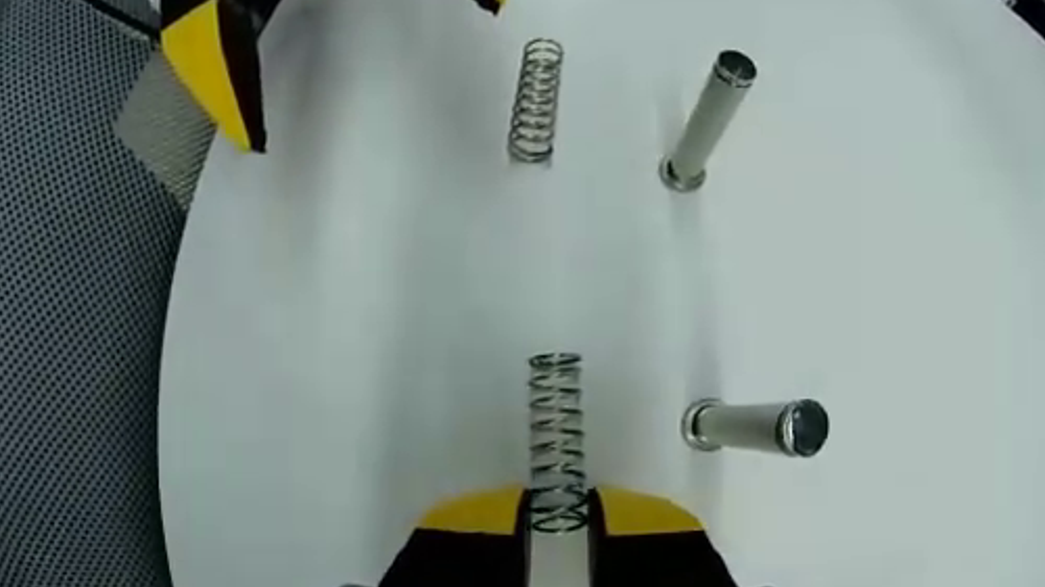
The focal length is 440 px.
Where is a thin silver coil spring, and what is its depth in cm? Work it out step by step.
Pixel: (556, 372)
Edge pixels: (529, 442), (582, 442)
Span in the image = 582 - 529 = 53 px
True span ≈ 1.6 cm
Depth = focal length · true span / span in the image = 440 · 1.6 / 53 = 13.3 cm
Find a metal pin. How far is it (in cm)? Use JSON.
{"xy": [682, 170], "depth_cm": 14.3}
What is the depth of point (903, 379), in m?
0.131
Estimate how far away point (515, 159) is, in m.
0.154
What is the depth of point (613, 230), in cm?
14.6
